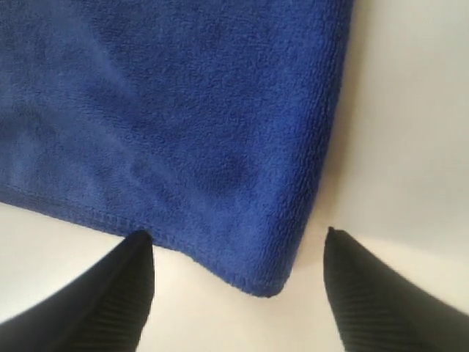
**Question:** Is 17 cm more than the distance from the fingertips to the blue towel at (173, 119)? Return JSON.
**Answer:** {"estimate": true}

